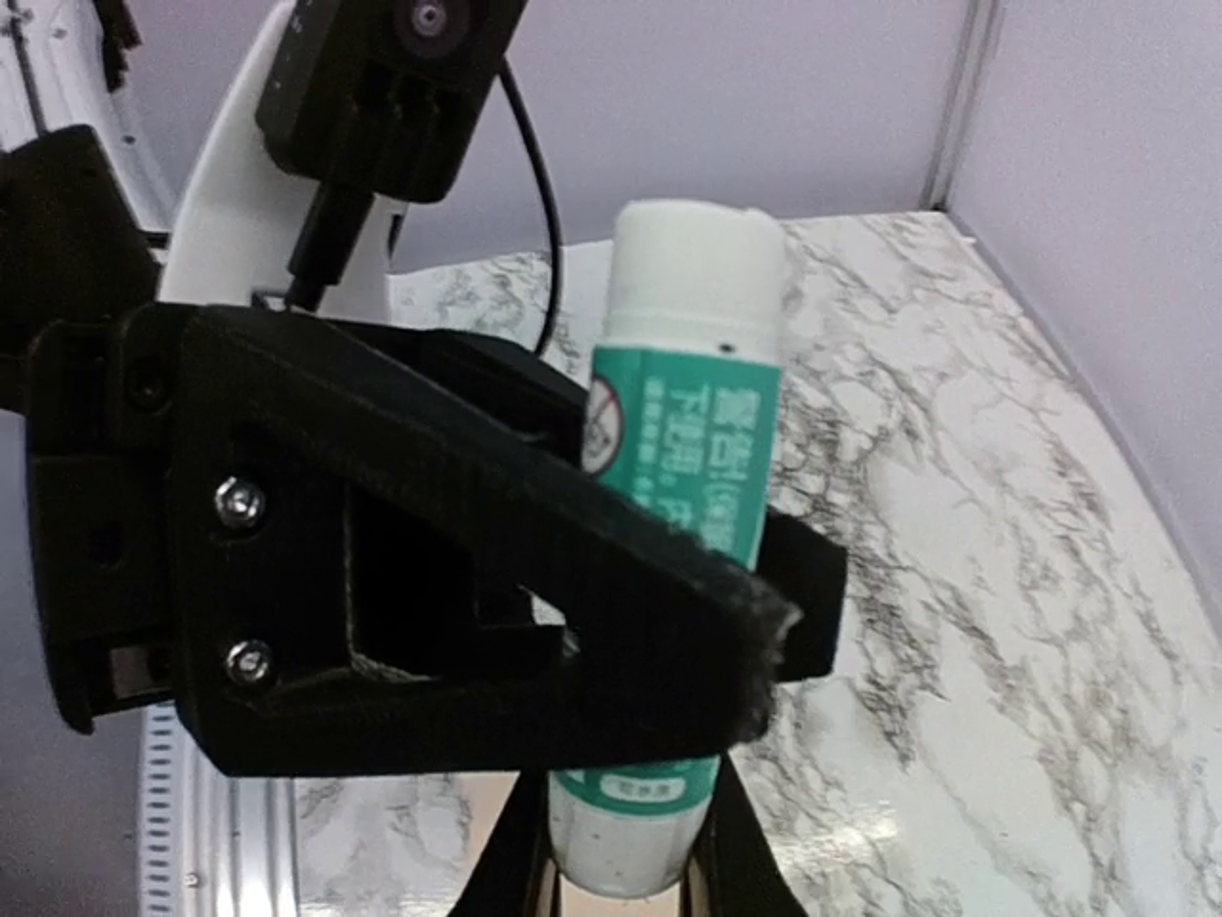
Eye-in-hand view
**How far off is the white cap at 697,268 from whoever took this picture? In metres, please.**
About 0.057 metres

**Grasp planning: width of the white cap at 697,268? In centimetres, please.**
About 1.7 centimetres

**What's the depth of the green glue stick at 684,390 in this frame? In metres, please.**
About 0.057 metres

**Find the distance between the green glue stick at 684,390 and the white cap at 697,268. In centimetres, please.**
About 1.1 centimetres

